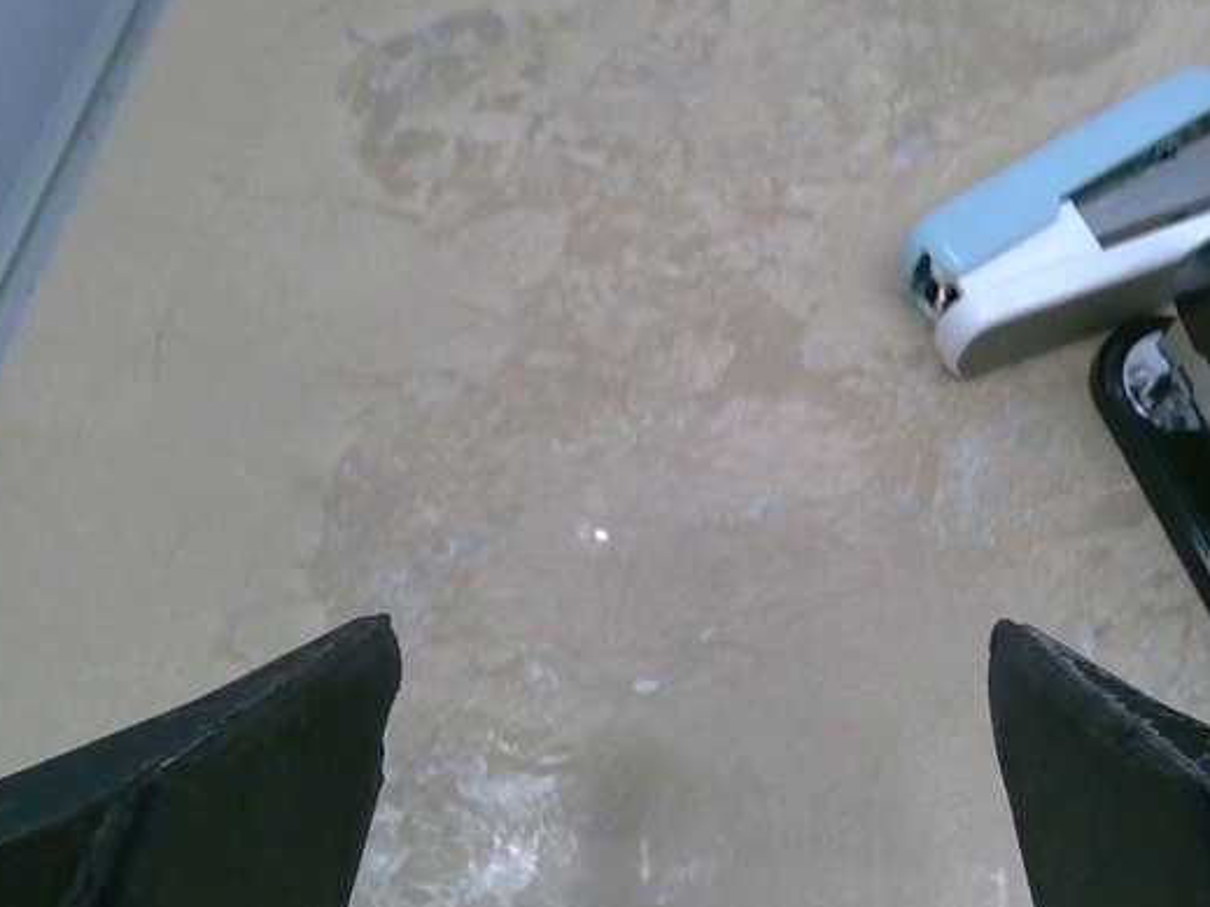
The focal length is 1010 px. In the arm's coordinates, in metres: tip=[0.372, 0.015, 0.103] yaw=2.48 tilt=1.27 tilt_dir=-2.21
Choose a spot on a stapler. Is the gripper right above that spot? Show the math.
Stapler: pixel (1047, 255)
Where the gripper would land: (733, 751)
Gap right in the image ≈ 0.079 m
Gap up in the image ≈ 0.112 m
Image right, in the arm's axes = (cos(yaw), sin(yaw)) = (cos(2.48), sin(2.48)) = (-0.789, 0.614)
Image up, in the arm's axes = (-sin(yaw), cos(yaw)) = (-0.614, -0.789)
Move = gap right × image right + gap up × image up = 0.079 × (-0.789, 0.614) + 0.112 × (-0.614, -0.789) = (-0.131, -0.040) m
New position = tip + move = (0.372, 0.015) + (-0.131, -0.040) = (0.241, -0.025) m
Distance to move = √((-0.131)² + (-0.040)²) = 0.137 m
Lined up (within 0.02 m)? 0.137 ≥ 0.02, so no
